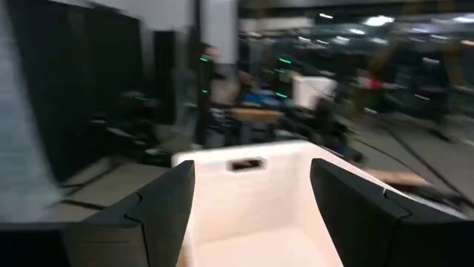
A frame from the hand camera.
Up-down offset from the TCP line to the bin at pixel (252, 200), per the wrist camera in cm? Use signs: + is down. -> 25.5
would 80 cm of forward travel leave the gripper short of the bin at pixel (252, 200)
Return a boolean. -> false
